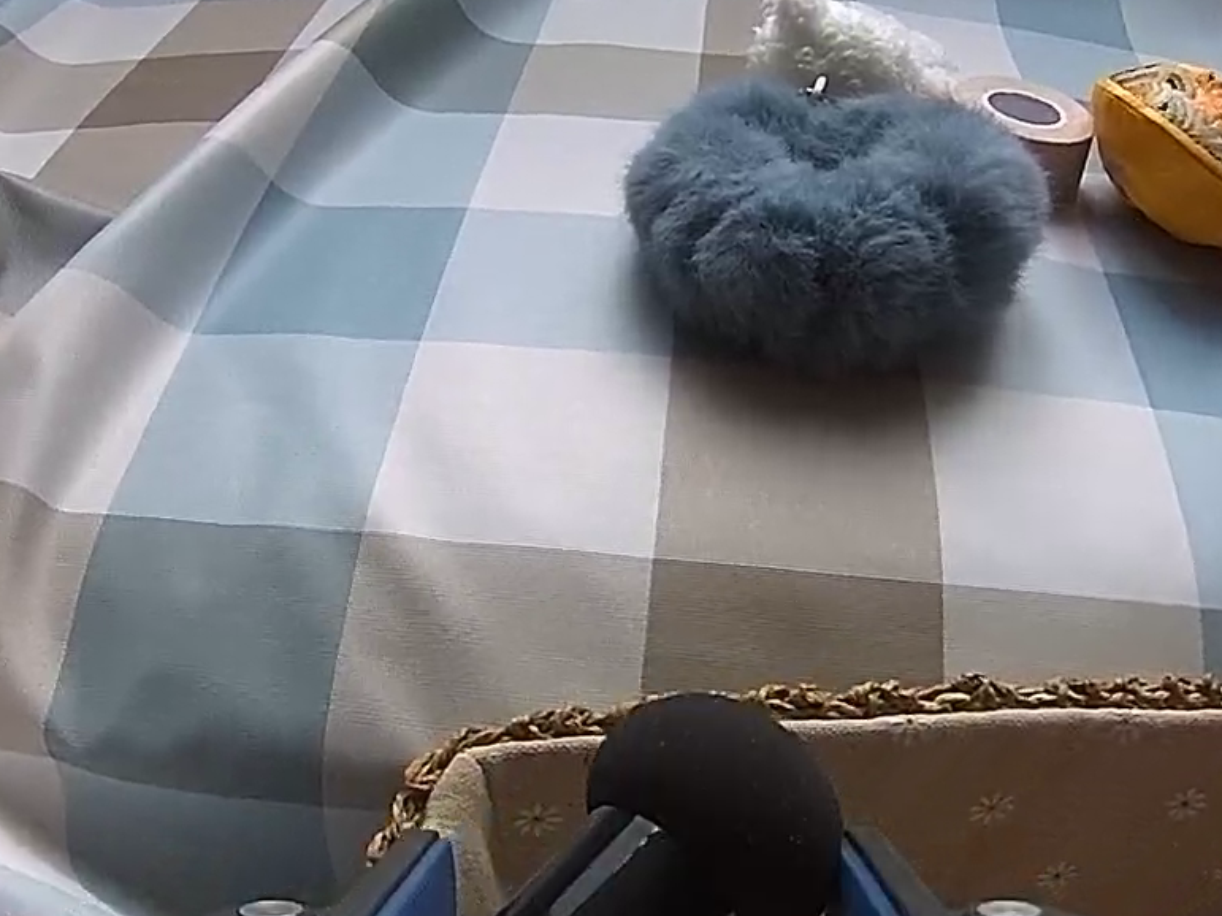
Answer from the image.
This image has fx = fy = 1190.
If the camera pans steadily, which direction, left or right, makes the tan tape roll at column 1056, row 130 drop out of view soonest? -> left
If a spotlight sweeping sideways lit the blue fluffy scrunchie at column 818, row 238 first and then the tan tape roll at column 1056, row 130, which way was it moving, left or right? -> right
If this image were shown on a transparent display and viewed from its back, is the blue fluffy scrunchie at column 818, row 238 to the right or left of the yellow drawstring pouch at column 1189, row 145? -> right
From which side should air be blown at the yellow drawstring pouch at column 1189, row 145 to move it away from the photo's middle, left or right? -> left
